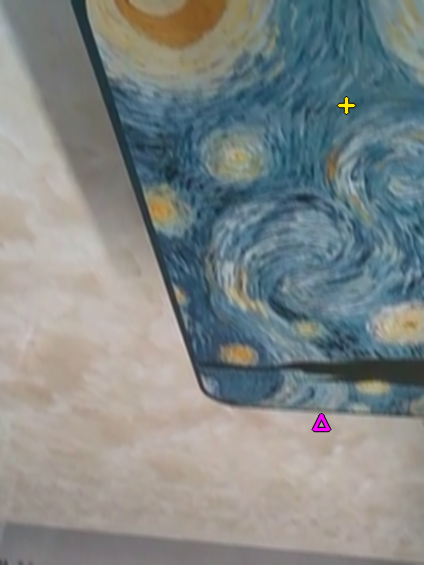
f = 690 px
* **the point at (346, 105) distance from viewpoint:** 0.137m
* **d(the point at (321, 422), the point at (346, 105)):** 0.320m
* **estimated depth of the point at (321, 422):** 0.428m
